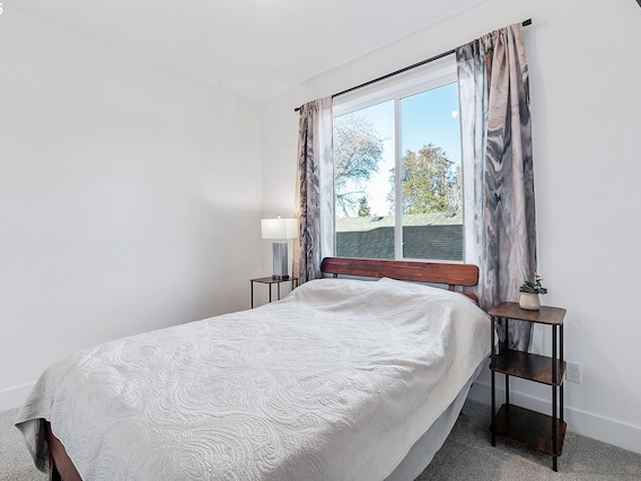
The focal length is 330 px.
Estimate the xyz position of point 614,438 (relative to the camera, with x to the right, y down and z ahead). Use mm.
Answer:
(1616, 1091, 1862)

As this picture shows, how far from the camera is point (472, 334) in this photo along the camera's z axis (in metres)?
1.89

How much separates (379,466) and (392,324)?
0.99 metres

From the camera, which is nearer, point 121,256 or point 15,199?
point 15,199

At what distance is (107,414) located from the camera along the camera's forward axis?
3.55ft

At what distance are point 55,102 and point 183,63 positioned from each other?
1.10 metres

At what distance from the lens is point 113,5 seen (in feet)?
7.24

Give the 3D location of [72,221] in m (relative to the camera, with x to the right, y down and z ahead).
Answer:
(-1.91, -0.14, 2.50)

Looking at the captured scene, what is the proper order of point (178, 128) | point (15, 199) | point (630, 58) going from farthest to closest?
point (178, 128)
point (15, 199)
point (630, 58)

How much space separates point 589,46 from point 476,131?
69 centimetres

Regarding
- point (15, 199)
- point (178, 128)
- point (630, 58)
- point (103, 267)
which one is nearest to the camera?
point (630, 58)

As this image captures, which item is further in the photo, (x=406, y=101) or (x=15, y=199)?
(x=406, y=101)

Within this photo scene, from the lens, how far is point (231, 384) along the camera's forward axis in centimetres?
126

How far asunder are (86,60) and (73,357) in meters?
2.35

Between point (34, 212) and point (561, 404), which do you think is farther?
point (34, 212)

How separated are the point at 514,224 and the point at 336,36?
76.3 inches

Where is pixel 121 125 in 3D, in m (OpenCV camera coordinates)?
(-1.69, -0.97, 2.76)

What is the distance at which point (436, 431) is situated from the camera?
1.57 metres

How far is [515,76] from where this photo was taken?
2068 mm

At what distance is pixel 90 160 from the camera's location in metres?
2.59

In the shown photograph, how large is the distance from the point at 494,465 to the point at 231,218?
300 centimetres

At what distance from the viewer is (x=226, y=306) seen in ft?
11.6

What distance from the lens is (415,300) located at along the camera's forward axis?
2129mm
